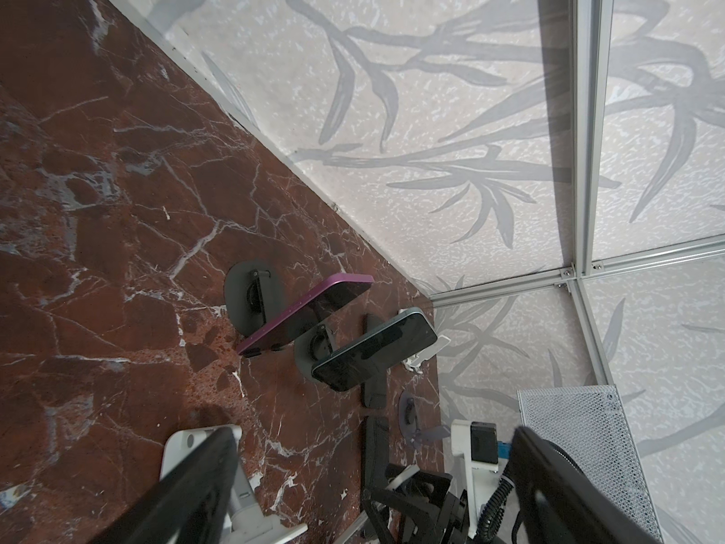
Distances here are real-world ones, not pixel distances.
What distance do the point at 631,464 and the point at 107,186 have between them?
861mm

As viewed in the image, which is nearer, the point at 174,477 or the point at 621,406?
the point at 174,477

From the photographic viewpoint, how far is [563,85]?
375mm

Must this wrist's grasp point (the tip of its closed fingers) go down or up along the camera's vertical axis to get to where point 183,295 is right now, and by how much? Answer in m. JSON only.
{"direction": "up", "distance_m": 0.031}

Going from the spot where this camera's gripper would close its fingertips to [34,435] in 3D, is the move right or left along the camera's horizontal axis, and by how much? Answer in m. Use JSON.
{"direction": "left", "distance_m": 0.204}

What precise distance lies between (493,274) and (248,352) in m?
0.687

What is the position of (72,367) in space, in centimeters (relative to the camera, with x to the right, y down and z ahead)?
(-19.7, 6.1, 21.5)

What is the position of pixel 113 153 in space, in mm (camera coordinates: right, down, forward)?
(-208, -93, 264)

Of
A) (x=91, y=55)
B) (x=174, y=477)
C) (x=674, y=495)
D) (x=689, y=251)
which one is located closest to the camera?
(x=174, y=477)

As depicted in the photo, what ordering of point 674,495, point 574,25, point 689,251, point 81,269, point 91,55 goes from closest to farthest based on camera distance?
1. point 81,269
2. point 91,55
3. point 574,25
4. point 674,495
5. point 689,251

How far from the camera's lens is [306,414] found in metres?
0.385

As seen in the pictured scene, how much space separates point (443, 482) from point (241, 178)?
414mm

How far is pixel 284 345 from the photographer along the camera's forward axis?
375mm

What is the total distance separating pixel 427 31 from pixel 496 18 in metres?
0.073

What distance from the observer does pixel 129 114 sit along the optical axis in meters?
0.281

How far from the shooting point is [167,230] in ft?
0.944

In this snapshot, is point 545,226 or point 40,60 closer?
point 40,60

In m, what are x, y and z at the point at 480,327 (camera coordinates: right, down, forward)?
(0.331, 0.144, 0.844)

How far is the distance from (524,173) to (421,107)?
22.4cm

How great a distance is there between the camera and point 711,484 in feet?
1.717

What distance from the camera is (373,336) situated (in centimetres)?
33.9

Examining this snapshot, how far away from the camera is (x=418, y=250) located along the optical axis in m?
0.722

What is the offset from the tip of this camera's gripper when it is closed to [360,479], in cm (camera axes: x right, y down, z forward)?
(-0.5, 23.2, 35.1)

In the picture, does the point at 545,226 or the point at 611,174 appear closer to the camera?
the point at 611,174

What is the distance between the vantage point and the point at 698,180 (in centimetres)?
49.8

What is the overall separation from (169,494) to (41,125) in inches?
11.27

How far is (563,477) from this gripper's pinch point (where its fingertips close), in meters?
0.051
